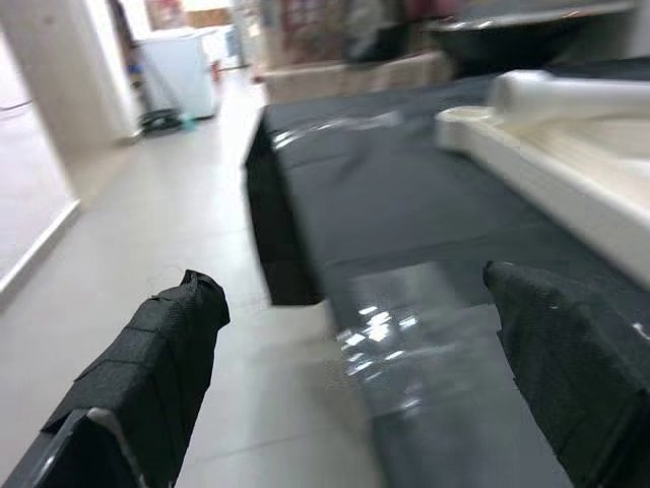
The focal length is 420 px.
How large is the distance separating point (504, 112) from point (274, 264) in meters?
0.629

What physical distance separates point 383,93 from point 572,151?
1.367 ft

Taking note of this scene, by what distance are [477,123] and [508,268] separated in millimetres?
371

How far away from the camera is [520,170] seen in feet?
1.208

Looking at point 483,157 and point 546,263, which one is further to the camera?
point 483,157

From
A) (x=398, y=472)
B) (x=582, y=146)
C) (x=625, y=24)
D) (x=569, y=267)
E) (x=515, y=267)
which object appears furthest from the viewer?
(x=625, y=24)

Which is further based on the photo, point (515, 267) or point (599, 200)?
point (599, 200)

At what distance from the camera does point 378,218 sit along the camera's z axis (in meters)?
0.345

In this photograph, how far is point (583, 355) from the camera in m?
0.069

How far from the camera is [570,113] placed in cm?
39.9

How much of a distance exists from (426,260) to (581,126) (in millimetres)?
253

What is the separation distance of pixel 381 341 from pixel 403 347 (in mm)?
12

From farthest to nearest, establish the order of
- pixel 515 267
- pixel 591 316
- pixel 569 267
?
pixel 569 267
pixel 515 267
pixel 591 316

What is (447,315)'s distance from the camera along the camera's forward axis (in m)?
0.234

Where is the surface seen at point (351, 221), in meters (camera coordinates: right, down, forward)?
(0.020, -0.019, 0.344)

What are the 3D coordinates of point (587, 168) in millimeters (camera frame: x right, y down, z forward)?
(219, -65, 351)

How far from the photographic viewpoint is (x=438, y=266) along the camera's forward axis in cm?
27.7

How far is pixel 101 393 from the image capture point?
0.062 m

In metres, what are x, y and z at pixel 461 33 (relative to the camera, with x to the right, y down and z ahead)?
(0.296, -0.468, 0.923)

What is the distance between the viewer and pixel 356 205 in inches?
14.45

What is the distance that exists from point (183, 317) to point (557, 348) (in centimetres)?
7.1

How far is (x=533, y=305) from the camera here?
84 mm

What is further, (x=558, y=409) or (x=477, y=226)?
(x=477, y=226)
